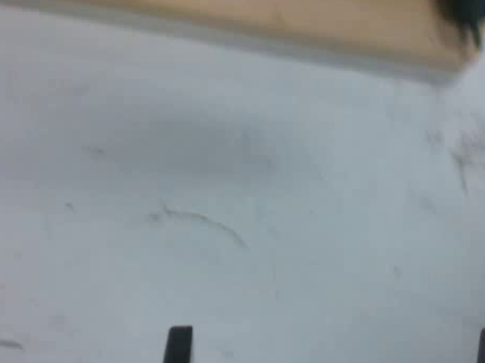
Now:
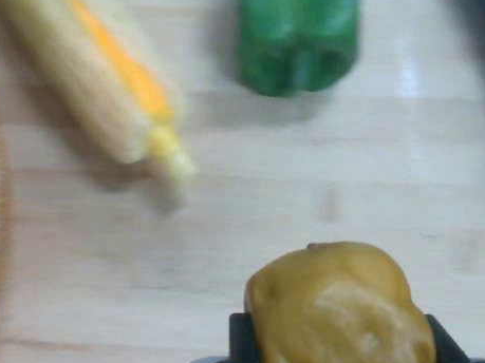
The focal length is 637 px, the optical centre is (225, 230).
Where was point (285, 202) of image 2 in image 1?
out of view
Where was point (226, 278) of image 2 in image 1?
out of view
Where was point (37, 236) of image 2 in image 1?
out of view
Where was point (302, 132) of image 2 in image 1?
out of view
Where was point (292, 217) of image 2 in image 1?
out of view
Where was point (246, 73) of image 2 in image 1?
out of view
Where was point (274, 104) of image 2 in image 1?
out of view
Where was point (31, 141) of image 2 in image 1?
out of view
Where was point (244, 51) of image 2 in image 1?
out of view
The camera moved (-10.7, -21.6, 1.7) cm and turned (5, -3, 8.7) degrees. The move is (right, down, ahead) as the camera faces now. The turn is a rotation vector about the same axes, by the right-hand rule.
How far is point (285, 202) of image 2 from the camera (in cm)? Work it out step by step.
In image 1: out of view, so can't triangulate
Estimated depth ~ 35.9 cm
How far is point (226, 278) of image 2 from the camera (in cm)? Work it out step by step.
In image 1: out of view, so can't triangulate
Estimated depth ~ 35.4 cm
